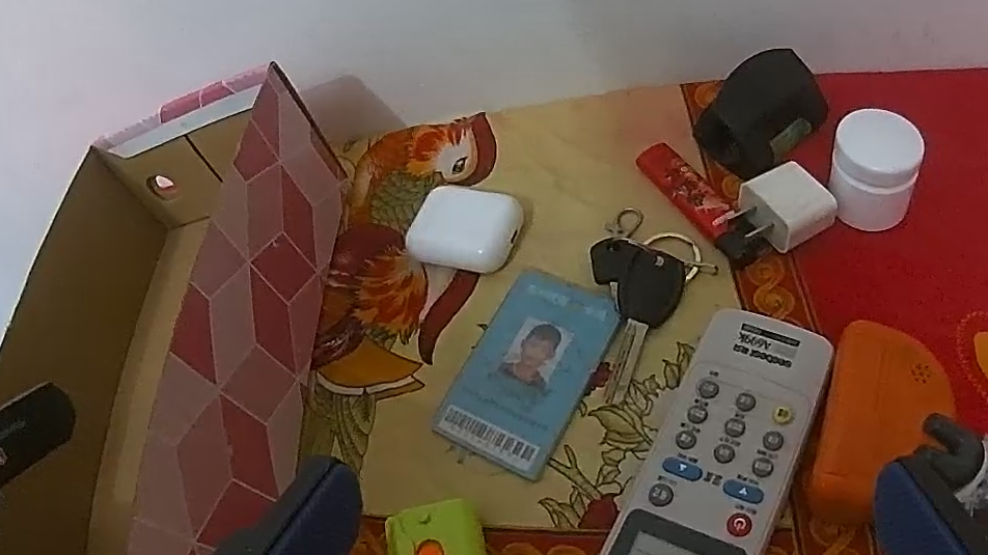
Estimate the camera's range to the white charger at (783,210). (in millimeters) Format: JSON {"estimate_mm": 273}
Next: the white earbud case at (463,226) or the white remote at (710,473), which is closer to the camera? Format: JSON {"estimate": "white remote"}
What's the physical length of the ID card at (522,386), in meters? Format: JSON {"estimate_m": 0.088}
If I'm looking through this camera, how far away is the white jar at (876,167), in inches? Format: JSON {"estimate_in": 10.0}
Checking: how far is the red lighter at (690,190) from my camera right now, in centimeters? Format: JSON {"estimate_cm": 30.3}
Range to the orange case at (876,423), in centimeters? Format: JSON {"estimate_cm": 20.0}
